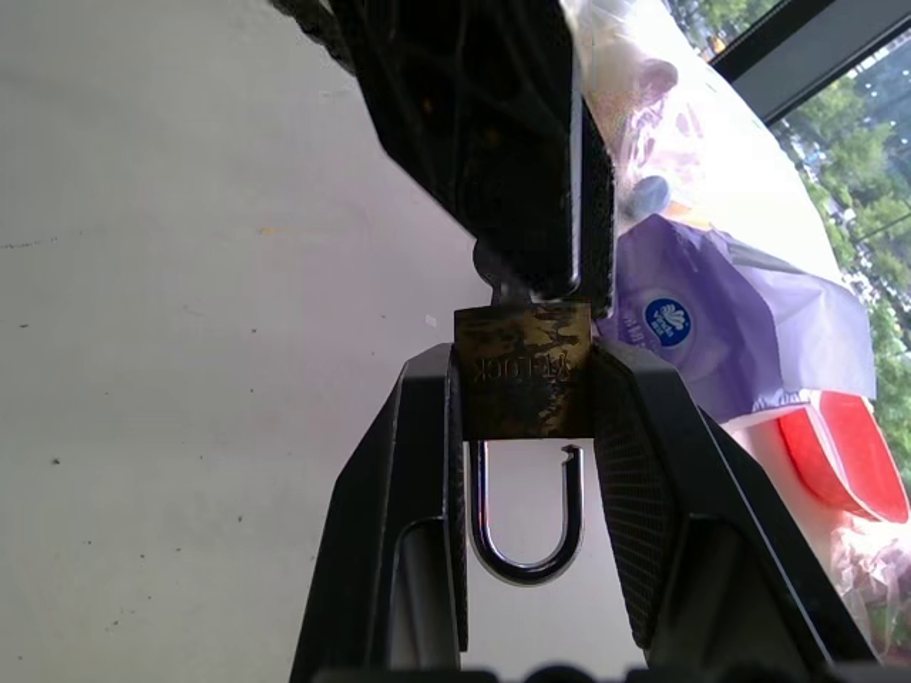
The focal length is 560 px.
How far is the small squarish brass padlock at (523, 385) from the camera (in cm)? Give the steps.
Physical size ≈ 2.1 cm
Endpoints: (522, 307), (525, 436)
Apparent size = √((525 − 522)² + (436 − 307)²) = 129 px
Depth = focal length × physical size ÷ apparent size = 560 × 2.1 ÷ 129 = 9.1 cm
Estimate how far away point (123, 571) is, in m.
0.139
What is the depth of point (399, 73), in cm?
7.1
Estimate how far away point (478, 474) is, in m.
0.100
